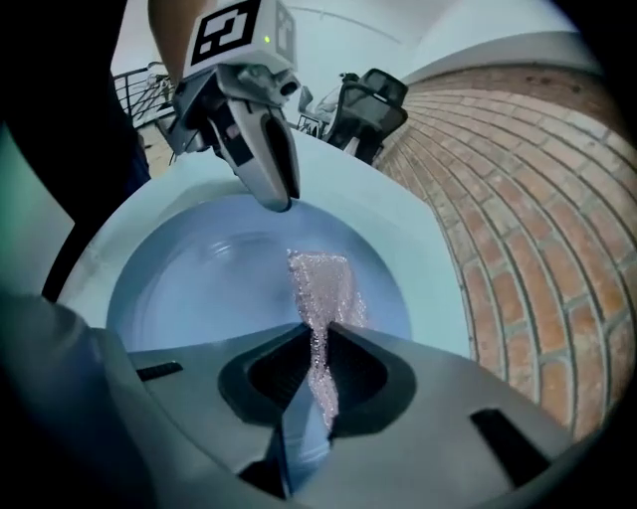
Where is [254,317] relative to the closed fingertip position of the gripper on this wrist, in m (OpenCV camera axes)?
(-0.050, 0.004, 0.011)

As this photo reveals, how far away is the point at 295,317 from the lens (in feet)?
0.422

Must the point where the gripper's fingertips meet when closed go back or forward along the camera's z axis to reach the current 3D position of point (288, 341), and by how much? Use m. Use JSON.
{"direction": "back", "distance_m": 0.031}

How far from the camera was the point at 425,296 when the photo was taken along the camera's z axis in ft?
0.669

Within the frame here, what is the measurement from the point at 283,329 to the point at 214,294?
7.4 centimetres

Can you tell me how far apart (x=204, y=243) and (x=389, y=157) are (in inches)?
50.82

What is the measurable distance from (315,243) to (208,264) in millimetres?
110

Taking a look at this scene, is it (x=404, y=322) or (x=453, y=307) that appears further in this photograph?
(x=453, y=307)

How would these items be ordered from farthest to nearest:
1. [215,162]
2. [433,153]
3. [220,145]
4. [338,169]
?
[433,153] > [338,169] > [215,162] > [220,145]

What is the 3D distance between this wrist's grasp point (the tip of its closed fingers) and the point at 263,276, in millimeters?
64

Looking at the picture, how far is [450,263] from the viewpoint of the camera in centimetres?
29.8

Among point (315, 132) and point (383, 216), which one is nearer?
point (383, 216)

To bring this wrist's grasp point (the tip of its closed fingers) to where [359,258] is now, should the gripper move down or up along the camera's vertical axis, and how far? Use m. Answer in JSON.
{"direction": "up", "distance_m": 0.045}

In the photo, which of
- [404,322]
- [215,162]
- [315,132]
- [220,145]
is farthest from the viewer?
[315,132]

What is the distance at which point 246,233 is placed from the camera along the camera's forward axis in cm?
14.6

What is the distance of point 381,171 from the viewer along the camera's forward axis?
40.99 inches

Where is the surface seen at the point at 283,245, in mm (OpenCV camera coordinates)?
(-40, -7, 159)

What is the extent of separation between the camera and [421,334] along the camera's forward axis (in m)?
0.165

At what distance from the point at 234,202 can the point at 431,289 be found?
1.008ft

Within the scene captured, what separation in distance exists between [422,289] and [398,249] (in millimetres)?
77

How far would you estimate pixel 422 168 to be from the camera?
0.557m

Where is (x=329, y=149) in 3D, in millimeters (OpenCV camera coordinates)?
(25, -269, 355)

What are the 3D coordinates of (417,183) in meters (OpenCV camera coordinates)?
(0.425, -0.299, 0.563)

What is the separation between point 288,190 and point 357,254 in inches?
3.82

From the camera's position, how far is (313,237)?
16.6 cm

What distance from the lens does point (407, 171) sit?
2.212ft

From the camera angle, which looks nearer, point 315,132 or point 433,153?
point 433,153
